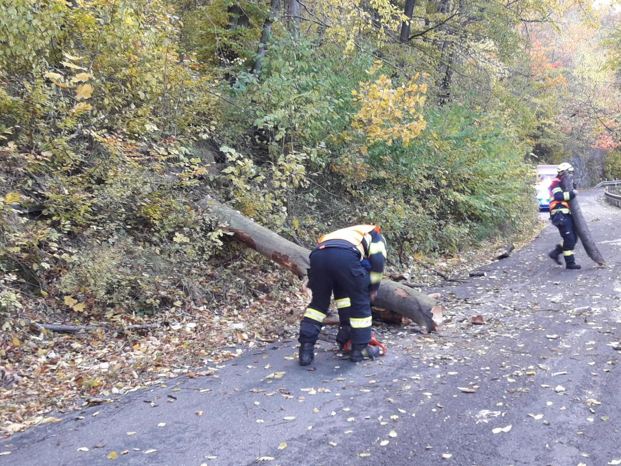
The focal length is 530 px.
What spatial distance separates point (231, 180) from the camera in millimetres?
9603

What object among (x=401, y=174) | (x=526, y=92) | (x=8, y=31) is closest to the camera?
(x=8, y=31)

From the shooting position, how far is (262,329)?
274 inches

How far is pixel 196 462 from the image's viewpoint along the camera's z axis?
3.66 m

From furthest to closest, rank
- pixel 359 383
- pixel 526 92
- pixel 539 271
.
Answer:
pixel 526 92, pixel 539 271, pixel 359 383

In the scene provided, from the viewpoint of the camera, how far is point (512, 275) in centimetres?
1044

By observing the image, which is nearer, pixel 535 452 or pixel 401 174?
pixel 535 452

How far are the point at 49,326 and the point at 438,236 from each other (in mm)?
9307

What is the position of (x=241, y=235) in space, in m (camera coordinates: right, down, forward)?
(-1.07, 0.04, 8.13)

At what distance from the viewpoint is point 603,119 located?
39.8 m

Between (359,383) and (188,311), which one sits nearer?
(359,383)

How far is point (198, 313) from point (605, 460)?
5078 millimetres

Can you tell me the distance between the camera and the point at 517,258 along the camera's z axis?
1243 cm

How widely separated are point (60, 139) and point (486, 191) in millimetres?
11563

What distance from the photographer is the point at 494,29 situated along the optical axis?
16.5 m

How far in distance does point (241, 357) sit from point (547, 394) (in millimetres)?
3212

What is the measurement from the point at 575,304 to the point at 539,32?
34577 millimetres

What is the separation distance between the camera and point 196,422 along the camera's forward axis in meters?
4.30

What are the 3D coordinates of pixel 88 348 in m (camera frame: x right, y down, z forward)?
(-2.48, 1.29, 5.87)

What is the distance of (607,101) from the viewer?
43065mm

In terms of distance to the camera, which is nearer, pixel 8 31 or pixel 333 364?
pixel 333 364

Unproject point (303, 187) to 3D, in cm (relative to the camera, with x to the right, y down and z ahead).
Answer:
(-13, -91, 1057)

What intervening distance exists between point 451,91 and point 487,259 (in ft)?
23.2
